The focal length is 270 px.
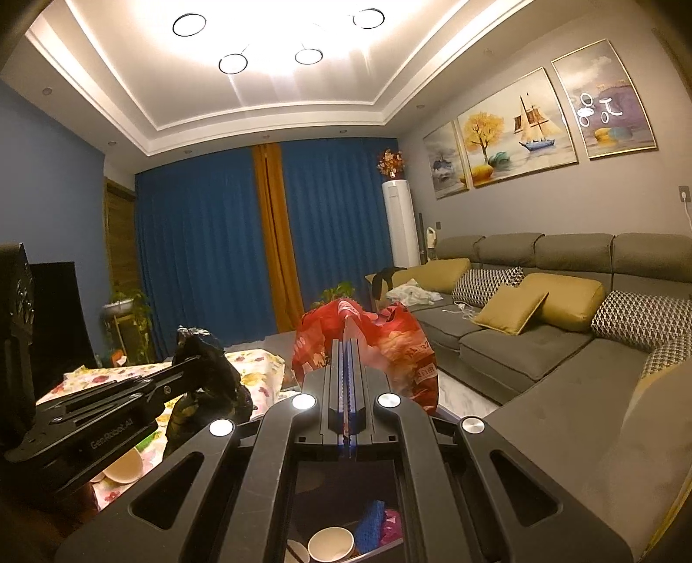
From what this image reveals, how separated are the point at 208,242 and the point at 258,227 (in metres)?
0.640

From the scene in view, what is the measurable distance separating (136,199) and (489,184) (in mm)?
4036

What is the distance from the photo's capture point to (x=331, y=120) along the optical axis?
279.2 cm

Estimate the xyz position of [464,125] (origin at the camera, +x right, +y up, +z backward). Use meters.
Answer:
(1.187, 1.565, -2.177)

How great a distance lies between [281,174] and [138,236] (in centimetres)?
200.1

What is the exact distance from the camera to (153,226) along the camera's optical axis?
2657mm

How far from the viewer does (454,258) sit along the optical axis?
2.563 meters

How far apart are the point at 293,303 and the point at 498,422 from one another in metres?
2.754

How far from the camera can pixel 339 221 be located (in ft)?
10.837

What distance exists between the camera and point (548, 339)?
108.0 cm

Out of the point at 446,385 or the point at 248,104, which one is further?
the point at 248,104

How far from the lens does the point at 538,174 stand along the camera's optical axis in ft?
5.129

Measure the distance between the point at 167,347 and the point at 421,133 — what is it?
4.142 m

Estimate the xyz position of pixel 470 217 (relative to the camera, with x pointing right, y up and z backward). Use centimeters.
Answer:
(127.0, 64.8, -247.8)

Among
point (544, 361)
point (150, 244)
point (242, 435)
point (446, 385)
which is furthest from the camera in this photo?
point (150, 244)

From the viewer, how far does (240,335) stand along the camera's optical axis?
9.929ft

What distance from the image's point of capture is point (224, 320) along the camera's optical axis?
2.975m

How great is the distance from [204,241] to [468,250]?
2900 millimetres

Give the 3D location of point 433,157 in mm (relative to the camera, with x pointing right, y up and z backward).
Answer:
(1033, 1462, -2818)

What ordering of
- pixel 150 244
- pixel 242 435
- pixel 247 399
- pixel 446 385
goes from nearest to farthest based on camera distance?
1. pixel 242 435
2. pixel 247 399
3. pixel 446 385
4. pixel 150 244

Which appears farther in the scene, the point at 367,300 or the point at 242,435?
the point at 367,300

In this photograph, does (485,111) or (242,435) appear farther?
(485,111)

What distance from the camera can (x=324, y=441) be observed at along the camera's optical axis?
0.066m
